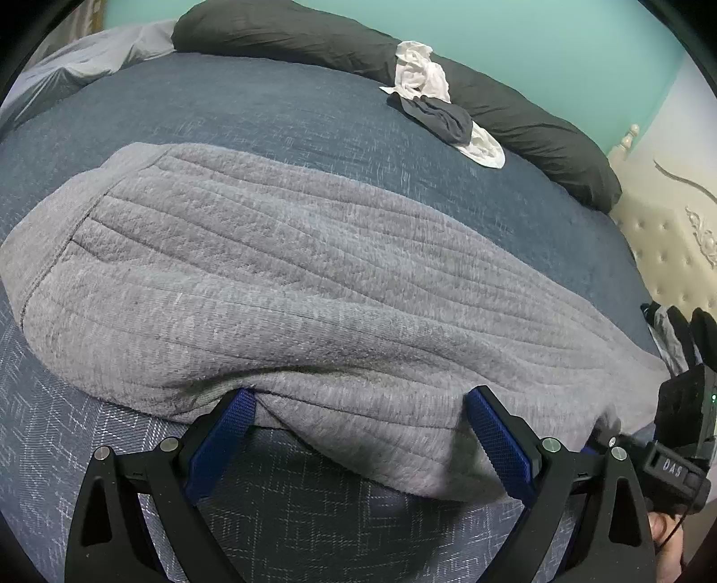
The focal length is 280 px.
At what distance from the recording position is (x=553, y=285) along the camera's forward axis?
237 millimetres

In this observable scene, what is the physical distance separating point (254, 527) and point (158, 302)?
107 millimetres

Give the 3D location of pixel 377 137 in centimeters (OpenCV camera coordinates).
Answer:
(2.7, -24.4, 34.8)

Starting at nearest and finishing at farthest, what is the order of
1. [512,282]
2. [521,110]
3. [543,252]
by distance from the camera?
[512,282] < [543,252] < [521,110]

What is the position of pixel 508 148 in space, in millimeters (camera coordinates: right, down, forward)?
(504, -527, 717)

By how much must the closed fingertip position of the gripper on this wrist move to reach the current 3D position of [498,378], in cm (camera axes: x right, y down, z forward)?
(8.6, 1.0, 1.9)

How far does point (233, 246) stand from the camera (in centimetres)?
12.1

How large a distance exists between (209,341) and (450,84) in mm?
905

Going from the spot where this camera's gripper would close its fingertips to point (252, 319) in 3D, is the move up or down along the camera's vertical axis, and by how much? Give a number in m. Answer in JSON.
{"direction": "up", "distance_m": 0.029}

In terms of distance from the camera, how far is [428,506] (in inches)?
4.65

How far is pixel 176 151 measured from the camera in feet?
0.437

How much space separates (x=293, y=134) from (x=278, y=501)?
0.346 meters

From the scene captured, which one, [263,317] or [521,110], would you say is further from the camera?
[521,110]

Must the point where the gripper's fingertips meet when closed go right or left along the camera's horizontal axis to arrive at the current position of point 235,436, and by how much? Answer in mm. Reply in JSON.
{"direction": "left", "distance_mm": 47}

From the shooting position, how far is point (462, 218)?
0.296 metres

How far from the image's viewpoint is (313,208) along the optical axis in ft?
0.575

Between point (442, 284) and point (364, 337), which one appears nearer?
point (364, 337)

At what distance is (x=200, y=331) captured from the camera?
0.303ft

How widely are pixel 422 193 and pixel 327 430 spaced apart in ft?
0.882

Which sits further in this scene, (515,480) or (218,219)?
(218,219)

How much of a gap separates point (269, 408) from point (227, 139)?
27.3cm

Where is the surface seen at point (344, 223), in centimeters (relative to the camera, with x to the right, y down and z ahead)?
(-0.9, -5.5, 17.8)

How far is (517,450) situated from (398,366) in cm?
6.7

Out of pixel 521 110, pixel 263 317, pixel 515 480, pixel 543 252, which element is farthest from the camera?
pixel 521 110

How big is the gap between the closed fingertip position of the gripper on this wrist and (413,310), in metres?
0.057

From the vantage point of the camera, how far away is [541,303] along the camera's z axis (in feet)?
0.700

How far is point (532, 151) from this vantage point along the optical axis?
699 mm
